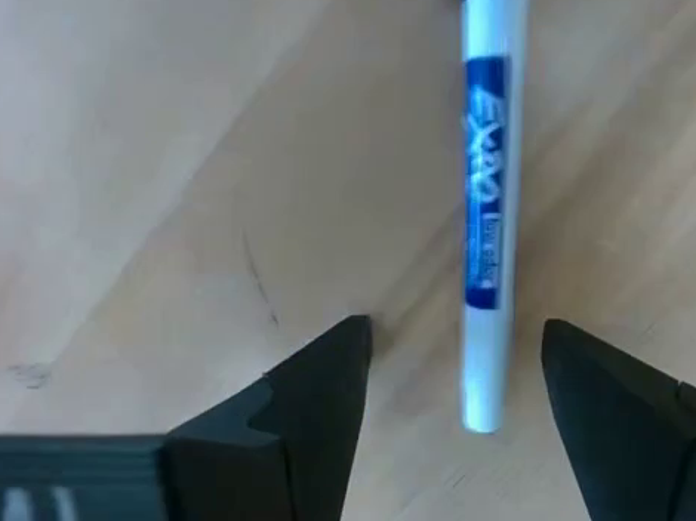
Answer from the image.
[request] how far do my fingers have to go to hit the blue marker seen at (484,212), each way
Measure in cm. No need to be exact.
[reply] right by 0 cm / up by 3 cm / back by 1 cm
